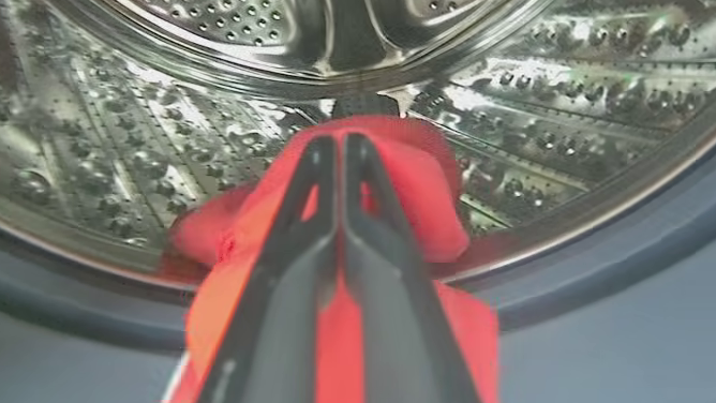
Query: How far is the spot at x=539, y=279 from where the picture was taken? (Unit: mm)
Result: 247mm.
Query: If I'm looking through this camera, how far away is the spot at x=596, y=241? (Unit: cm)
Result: 23.6cm.
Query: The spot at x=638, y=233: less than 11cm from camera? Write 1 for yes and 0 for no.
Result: 0
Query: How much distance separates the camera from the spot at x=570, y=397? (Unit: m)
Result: 0.212m.
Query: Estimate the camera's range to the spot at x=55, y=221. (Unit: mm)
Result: 226mm.
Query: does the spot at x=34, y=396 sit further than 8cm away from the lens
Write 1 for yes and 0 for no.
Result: 1
